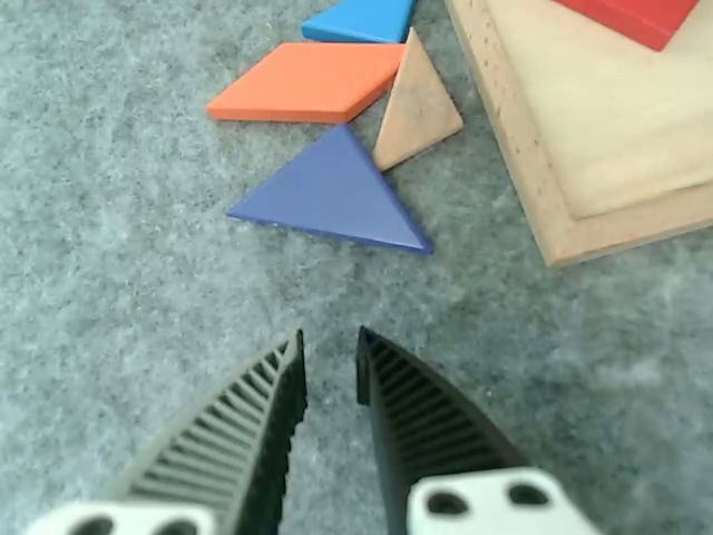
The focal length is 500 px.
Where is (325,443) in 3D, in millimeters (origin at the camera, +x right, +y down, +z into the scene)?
(-8, 51, 148)

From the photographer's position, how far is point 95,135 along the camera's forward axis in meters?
0.19

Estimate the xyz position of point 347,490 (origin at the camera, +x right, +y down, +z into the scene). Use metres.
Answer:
(-0.002, 0.063, 0.144)

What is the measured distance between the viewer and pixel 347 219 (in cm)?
15.3

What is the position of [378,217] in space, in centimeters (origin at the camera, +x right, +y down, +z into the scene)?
(0.7, -1.6, 15.1)

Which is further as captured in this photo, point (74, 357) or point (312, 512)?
point (74, 357)

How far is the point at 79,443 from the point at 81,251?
6.4 centimetres

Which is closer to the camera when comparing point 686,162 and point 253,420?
point 253,420

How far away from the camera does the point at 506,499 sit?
0.07 meters

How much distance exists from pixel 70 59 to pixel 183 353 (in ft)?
0.42

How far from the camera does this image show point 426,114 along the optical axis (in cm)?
15.8

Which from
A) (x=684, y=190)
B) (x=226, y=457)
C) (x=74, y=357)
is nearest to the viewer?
(x=226, y=457)

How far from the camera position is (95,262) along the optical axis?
17.5cm

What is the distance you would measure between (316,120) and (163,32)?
0.08m

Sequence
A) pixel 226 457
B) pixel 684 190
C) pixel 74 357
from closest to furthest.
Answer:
pixel 226 457 → pixel 684 190 → pixel 74 357

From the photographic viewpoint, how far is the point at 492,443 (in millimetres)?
89

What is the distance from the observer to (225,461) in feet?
0.28

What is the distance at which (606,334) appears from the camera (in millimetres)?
143

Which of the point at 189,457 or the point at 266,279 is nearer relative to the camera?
the point at 189,457

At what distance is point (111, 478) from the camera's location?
156 millimetres

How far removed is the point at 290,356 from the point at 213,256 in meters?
0.07

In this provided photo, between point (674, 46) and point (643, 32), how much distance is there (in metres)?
0.01

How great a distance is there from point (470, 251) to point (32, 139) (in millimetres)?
168
